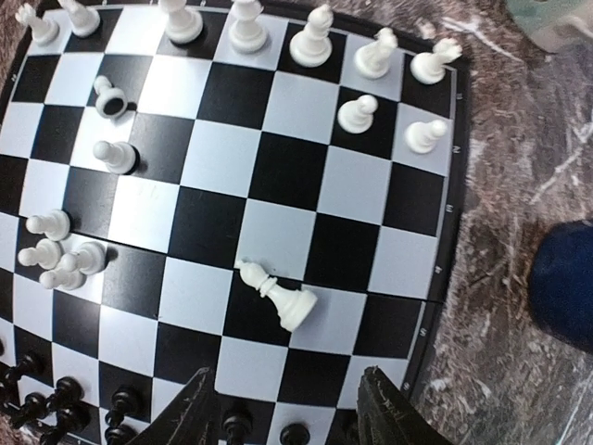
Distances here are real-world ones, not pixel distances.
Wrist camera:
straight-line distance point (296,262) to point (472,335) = 4.9 in
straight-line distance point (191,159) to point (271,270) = 2.4 in
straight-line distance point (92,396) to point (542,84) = 14.3 in
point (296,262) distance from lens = 5.6 in
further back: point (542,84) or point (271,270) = Point (542,84)
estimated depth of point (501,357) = 6.6 in
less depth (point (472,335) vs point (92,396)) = Point (92,396)
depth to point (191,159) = 5.4 in
